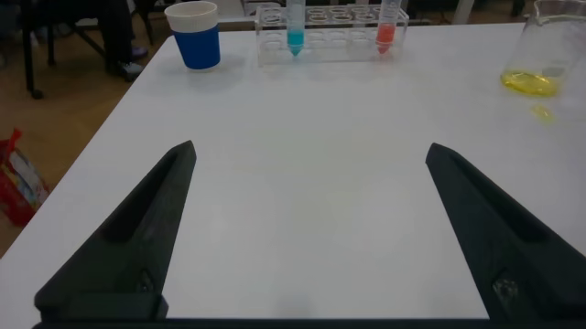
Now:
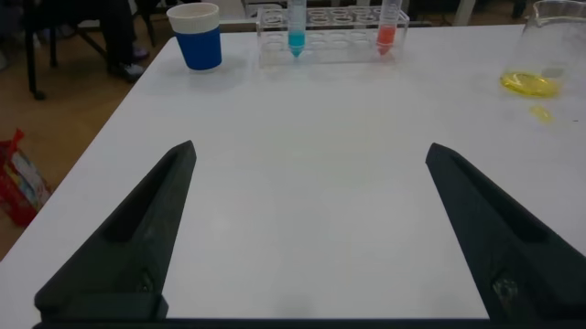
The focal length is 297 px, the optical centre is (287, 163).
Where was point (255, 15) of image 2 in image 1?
[253, 13]
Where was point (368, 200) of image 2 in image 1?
[368, 200]
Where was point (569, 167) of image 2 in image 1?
[569, 167]
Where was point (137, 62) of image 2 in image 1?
[136, 61]
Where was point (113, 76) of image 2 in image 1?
[112, 75]
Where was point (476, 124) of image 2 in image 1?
[476, 123]
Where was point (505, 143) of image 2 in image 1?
[505, 143]
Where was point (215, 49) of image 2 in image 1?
[214, 48]
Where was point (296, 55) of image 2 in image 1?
[295, 54]
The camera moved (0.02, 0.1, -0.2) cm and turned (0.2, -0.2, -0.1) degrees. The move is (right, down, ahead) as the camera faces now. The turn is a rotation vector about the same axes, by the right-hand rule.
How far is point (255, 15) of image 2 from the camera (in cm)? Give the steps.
In image 1: (253, 13)
Lens distortion: small
Corrected for the turn = (253, 13) rotated by (-0.2, 0.2, 0.1) degrees = (254, 14)
Parallax in x = 254 - 255 = -1 px, too small to triangulate
Estimated depth ~ 209.1 cm
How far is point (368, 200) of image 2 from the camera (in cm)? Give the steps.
In image 1: (368, 200)
Lens distortion: small
Corrected for the turn = (368, 200) rotated by (-0.2, 0.2, 0.1) degrees = (369, 201)
Parallax in x = 369 - 368 = 1 px, too small to triangulate
Estimated depth ~ 28.6 cm
